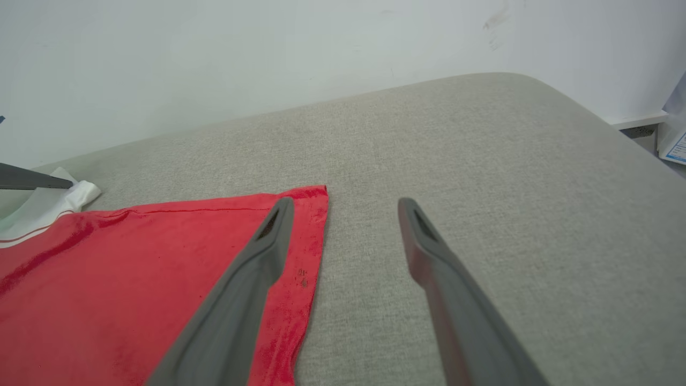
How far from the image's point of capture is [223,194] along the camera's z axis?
26.1 centimetres

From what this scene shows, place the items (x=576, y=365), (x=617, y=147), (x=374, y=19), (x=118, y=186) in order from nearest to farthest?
(x=576, y=365) < (x=617, y=147) < (x=118, y=186) < (x=374, y=19)

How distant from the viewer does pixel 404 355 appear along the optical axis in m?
0.145

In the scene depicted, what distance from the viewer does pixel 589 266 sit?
0.161 m

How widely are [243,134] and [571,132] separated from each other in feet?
1.252

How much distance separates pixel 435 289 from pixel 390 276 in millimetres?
107

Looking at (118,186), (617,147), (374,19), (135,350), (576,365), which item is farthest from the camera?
(374,19)

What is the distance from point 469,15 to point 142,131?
29.49 inches

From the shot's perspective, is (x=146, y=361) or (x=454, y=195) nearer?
(x=146, y=361)

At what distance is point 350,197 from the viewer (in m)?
0.229

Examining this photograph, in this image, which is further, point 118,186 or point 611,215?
point 118,186

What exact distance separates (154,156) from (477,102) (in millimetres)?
433

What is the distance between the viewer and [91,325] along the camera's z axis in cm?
18.4

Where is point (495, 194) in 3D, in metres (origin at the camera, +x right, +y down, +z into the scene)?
(0.126, 0.004, 0.210)

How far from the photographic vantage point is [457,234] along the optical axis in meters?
0.189

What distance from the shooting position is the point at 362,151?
0.274 m

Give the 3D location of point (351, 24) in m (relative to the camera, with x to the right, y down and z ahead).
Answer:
(0.021, -0.310, 0.486)

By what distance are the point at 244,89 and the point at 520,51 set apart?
1.922 feet

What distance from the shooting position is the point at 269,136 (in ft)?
1.106

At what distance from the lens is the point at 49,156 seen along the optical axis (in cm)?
64.2

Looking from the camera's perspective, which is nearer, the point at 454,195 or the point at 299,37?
the point at 454,195

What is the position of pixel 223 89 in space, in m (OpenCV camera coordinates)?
(-0.250, -0.214, 0.552)

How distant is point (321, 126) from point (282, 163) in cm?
8.1
